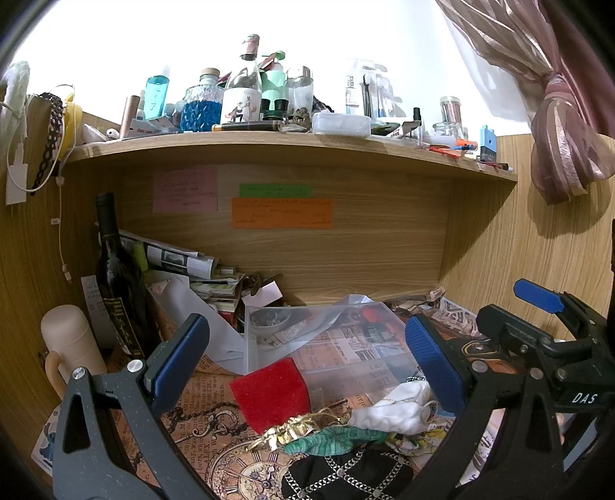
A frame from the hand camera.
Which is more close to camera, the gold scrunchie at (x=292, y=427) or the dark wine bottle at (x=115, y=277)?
The gold scrunchie is nearer the lens.
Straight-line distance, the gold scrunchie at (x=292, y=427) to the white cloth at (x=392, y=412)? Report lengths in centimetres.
Best guess: 10.4 cm.
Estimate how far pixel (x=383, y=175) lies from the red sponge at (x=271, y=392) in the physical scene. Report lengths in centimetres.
That's roughly 46.0 cm.
